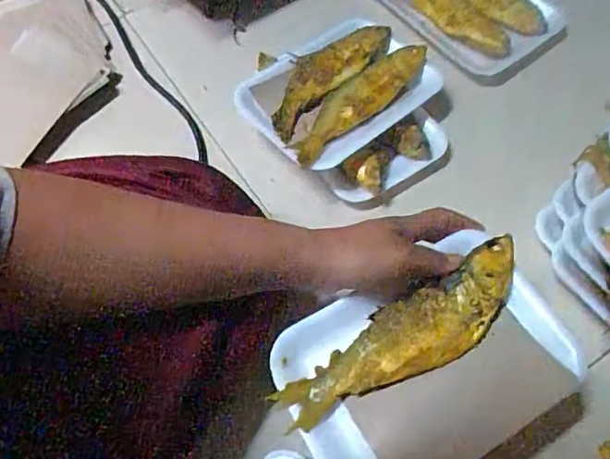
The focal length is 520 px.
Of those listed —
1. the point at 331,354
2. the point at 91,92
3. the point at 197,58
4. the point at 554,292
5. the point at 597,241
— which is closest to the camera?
the point at 331,354

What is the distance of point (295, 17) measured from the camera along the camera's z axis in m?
0.666

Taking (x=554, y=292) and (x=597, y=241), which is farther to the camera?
(x=554, y=292)

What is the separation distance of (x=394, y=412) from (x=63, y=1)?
0.560m

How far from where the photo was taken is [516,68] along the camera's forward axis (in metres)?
0.552

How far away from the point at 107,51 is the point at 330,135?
284mm

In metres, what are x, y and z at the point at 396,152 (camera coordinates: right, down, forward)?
(0.089, -0.074, 0.500)

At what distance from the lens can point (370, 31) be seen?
1.779 feet

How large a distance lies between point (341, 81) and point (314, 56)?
0.152 ft

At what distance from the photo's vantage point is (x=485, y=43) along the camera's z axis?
1.871ft

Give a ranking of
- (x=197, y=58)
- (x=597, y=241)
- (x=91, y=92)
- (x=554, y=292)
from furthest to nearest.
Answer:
(x=197, y=58) → (x=91, y=92) → (x=554, y=292) → (x=597, y=241)

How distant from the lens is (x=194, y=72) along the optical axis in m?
0.740

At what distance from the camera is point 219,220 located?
321 millimetres

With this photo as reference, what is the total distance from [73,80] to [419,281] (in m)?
0.431

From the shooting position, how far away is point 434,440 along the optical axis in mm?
401

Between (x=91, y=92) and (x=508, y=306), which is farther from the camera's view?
(x=91, y=92)

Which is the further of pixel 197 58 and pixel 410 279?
pixel 197 58

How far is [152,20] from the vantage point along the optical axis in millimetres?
705

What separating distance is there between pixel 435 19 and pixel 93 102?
40.2 cm

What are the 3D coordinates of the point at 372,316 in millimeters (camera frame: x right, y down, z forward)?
(47, 61, 363)

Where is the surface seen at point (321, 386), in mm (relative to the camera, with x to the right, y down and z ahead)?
(10, 102, 337)

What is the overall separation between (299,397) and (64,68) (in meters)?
0.443

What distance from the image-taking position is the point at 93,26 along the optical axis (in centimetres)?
58.9
